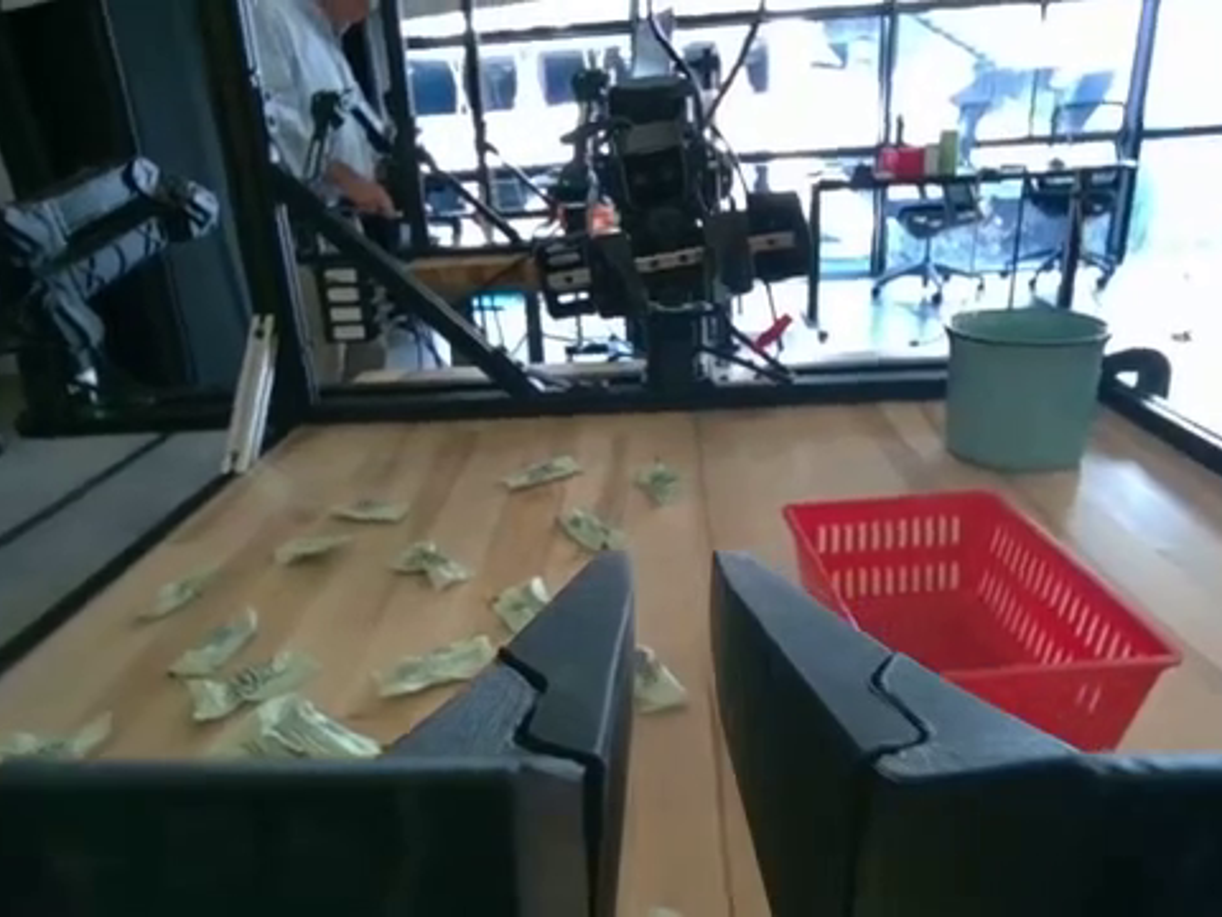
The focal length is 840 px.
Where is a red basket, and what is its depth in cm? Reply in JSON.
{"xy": [945, 574], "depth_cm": 43.2}
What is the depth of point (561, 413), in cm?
77.6
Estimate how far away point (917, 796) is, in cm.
5.2
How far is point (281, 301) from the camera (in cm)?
74.8
